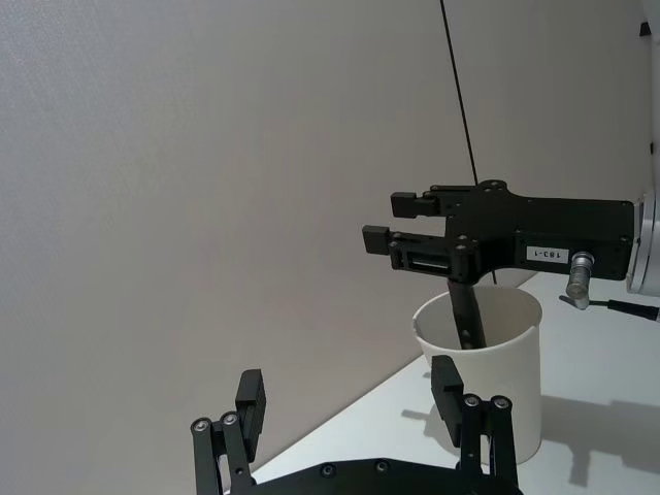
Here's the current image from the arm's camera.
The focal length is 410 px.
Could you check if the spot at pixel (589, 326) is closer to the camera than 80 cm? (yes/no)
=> yes
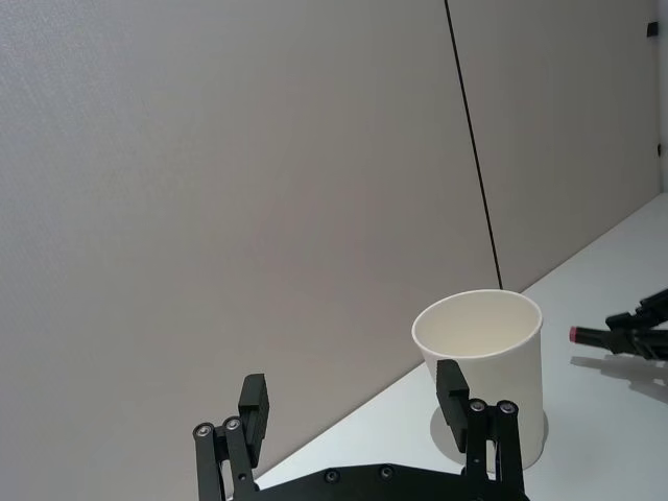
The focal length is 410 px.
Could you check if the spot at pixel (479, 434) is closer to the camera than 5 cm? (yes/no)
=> no
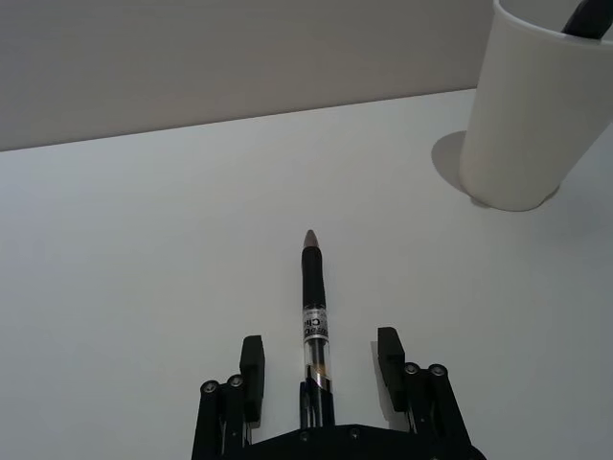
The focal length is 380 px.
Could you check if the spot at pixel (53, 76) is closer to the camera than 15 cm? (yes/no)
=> no
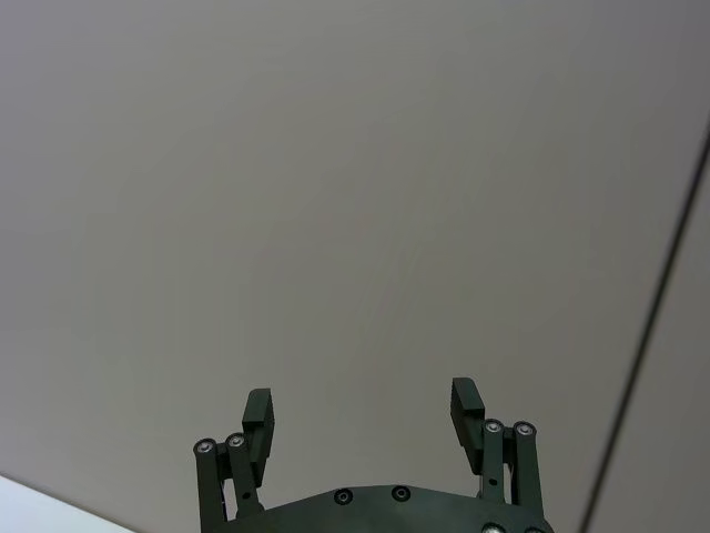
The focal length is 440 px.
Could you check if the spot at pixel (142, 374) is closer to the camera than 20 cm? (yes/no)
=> no
